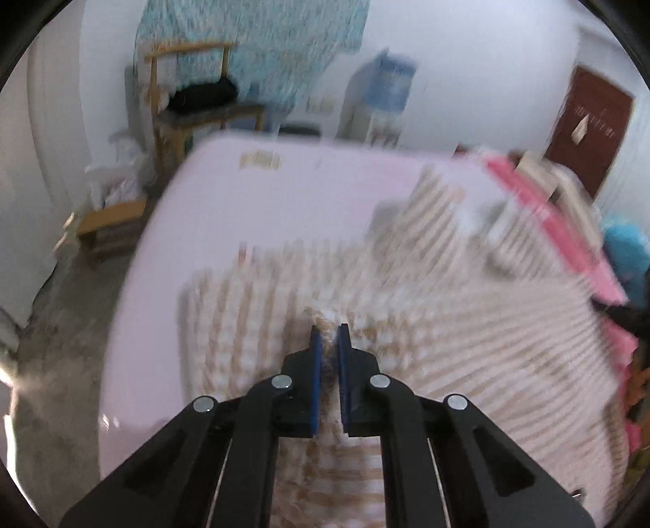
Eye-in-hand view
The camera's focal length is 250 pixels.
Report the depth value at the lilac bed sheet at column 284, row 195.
Approx. 25 centimetres
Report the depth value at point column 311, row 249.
Approx. 19 centimetres
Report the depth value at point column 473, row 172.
Approx. 40 centimetres
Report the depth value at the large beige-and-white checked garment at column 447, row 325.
Approx. 15 centimetres
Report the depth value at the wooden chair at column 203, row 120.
Approx. 66 centimetres
